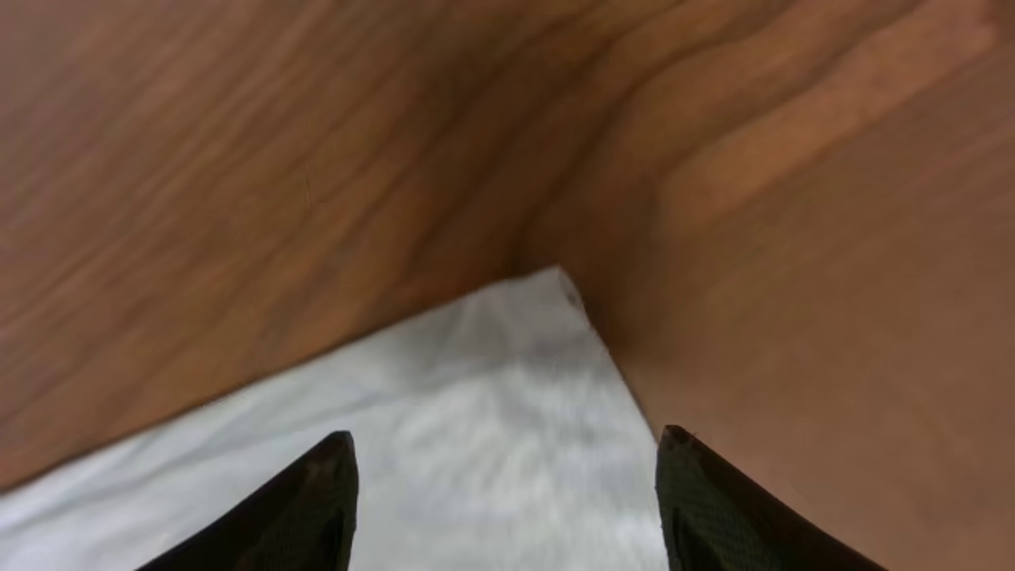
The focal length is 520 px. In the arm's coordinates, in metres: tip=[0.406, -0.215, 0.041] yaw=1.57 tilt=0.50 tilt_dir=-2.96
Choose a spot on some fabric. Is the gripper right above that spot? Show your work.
Fabric: at (478, 397)
Going straight down, the gripper lands at: (520, 418)
Offset right in the picture ≈ -0.012 m
Offset up in the picture ≈ 0.006 m
Picture right, in the arm's axes = (cos(yaw), sin(yaw)) = (cos(1.57), sin(1.57)) = (0.001, 1.000)
Picture up, in the arm's axes = (-sin(yaw), cos(yaw)) = (-1.000, 0.001)
Move = offset right × picture right + offset up × picture up = -0.012 × (0.001, 1.000) + 0.006 × (-1.000, 0.001) = (-0.006, -0.012) m
Target = tip + move = (0.406, -0.215) + (-0.006, -0.012) = (0.400, -0.227) m
Distance to move = √((-0.006)² + (-0.012)²) = 0.013 m
Lined up (within 0.02 m)? 0.013 < 0.02, so yes
